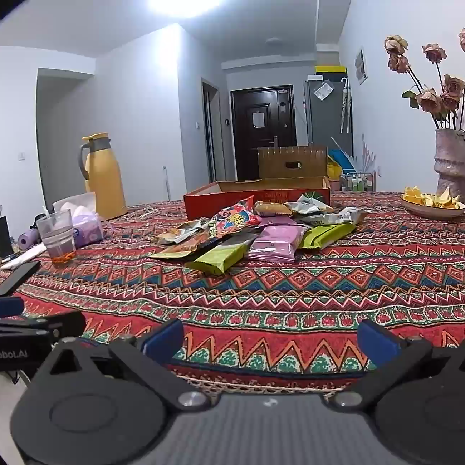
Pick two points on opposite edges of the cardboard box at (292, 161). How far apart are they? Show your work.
Physical span ≈ 38.4 cm
Endpoints: (258, 163), (326, 160)
Span in pixels = sqrt((326 - 258)^2 + (163 - 160)^2) = 68 px
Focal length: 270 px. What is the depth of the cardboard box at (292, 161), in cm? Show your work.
Depth = focal length * physical span / span in pixels = 270 * 38.4 / 68 = 152.5 cm
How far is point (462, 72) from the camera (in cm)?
57.7
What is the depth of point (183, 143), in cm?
280.4
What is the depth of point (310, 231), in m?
0.428
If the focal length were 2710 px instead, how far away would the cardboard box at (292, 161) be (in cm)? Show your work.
Depth = focal length * physical span / span in pixels = 2710 * 38.4 / 68 = 1530.4 cm
